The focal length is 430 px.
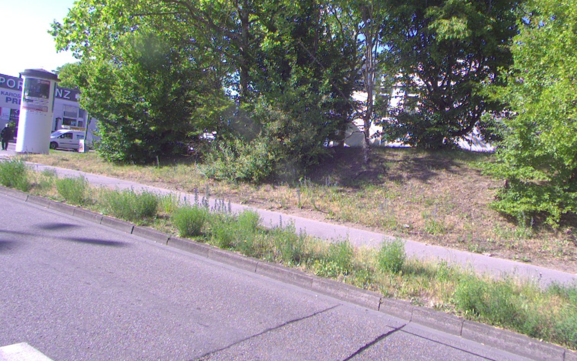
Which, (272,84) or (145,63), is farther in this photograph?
(145,63)

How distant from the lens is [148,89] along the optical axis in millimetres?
16717

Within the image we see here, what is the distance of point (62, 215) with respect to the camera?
31.4 ft

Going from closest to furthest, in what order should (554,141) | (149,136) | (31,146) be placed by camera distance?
(554,141)
(149,136)
(31,146)

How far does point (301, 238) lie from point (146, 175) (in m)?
10.3

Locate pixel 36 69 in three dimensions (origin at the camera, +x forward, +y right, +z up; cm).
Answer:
(2225, -1207, 516)

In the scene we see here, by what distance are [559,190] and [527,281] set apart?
4.86 meters

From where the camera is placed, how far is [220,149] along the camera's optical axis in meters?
15.4

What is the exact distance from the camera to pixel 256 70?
1667cm

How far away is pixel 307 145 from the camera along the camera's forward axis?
13759 millimetres

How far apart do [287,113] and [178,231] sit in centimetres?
765

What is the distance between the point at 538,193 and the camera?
923cm

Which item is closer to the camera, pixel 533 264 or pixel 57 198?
pixel 533 264

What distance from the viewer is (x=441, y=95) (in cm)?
1506

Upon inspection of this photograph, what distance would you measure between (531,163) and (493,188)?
3.65ft

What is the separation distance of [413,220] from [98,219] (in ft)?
22.6

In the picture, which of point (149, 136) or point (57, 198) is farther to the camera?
point (149, 136)

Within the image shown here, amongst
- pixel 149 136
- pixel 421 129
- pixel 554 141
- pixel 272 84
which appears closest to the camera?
pixel 554 141

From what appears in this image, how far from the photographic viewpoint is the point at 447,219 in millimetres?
10022

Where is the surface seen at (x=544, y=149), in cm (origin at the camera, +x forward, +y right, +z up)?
(900, 569, 66)

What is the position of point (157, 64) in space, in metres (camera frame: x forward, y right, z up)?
(17.40, -5.03, 4.35)

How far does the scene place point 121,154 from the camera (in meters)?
17.7

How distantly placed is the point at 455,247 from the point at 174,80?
41.4 feet
